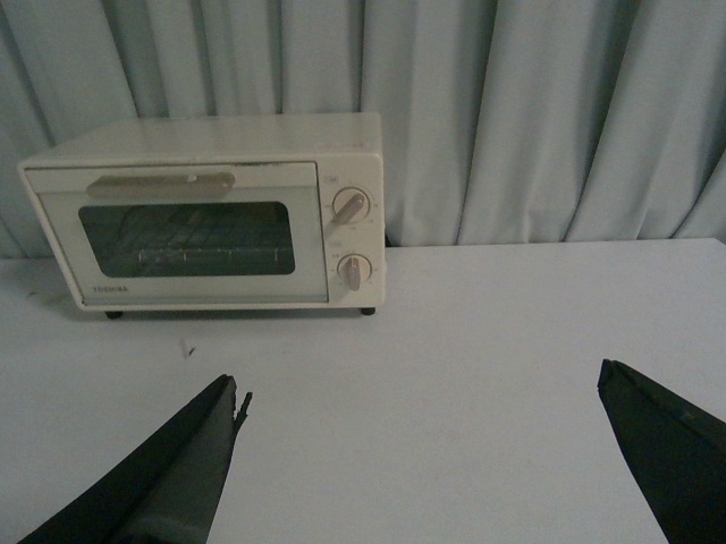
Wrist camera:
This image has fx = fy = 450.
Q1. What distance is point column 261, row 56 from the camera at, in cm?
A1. Point column 261, row 56 sits about 52.2 centimeters away.

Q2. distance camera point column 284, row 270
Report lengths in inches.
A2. About 19.2 inches.

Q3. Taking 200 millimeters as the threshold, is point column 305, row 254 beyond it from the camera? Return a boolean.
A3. true

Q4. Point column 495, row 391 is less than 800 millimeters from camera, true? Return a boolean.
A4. true

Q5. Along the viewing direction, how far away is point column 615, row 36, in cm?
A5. 51.8 centimeters, roughly.

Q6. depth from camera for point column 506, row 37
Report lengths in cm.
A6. It's 49.8 centimeters away.

